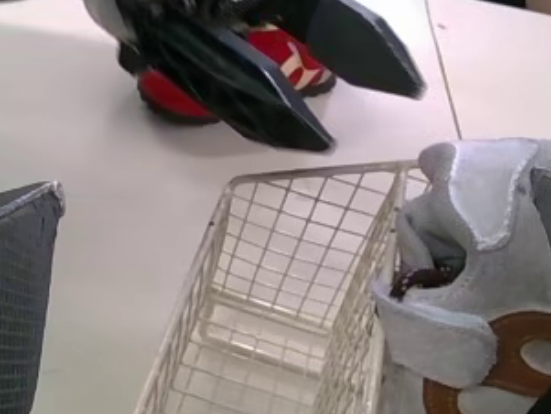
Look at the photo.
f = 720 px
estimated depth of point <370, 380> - 8 in
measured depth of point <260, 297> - 16 in
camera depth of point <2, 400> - 3 in
